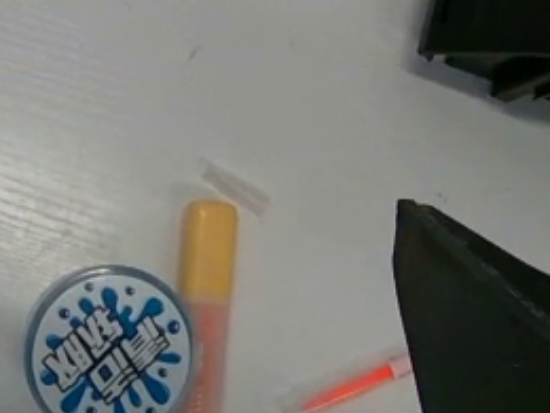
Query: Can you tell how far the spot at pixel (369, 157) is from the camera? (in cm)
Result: It's about 41.7cm away.
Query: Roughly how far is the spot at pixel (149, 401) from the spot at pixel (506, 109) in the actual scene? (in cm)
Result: Just about 24.6cm.
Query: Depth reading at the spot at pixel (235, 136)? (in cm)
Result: That's 39.9cm.
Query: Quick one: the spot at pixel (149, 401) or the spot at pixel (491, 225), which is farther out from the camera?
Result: The spot at pixel (491, 225) is the farther one.
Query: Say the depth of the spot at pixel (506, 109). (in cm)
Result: About 44.2cm.
